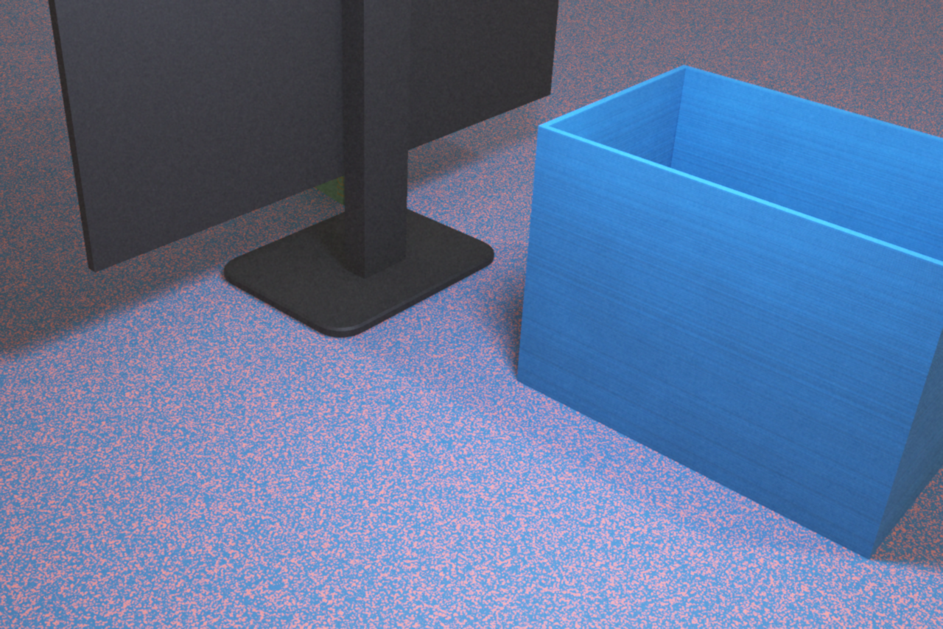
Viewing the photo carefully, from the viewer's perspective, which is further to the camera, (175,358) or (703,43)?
(703,43)

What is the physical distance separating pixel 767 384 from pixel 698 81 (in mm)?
294

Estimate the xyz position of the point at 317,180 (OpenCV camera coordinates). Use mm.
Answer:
(-133, -115, 949)

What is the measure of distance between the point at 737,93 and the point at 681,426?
0.924 feet

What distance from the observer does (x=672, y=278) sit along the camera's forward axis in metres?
0.754

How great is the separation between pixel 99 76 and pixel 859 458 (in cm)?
56.5

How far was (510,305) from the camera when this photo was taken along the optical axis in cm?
99.8

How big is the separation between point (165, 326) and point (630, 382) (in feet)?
1.317

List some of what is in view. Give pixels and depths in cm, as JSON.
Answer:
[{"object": "monitor", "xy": [287, 125], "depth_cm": 89.8}]

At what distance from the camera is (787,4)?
1.935 m

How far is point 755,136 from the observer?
891mm

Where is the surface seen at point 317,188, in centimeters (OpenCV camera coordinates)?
(-16.7, -13.6, 118.7)

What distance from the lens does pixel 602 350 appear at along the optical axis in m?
0.822

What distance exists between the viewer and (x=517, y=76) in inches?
43.97

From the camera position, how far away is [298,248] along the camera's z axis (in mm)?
1050

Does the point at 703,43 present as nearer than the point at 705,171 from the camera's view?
No

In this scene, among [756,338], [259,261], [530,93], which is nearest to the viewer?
[756,338]

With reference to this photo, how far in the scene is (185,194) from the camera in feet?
2.763
